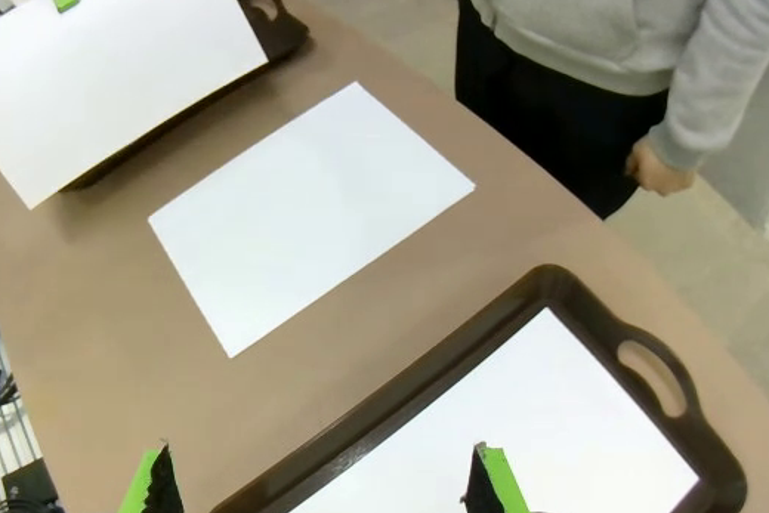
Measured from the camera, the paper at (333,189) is 21.7 inches away.
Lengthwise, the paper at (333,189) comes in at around 11.7 inches.
